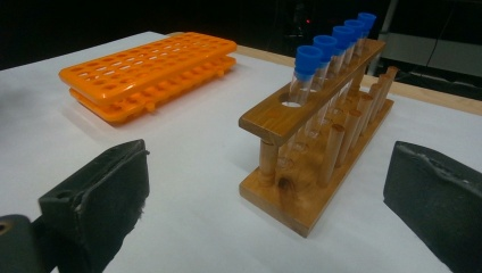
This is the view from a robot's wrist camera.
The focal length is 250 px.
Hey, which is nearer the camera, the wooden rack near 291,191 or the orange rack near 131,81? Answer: the wooden rack
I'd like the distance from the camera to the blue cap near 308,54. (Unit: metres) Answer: 0.165 m
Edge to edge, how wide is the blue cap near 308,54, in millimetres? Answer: 16 mm
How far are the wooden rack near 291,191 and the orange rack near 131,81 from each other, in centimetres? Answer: 23.1 cm
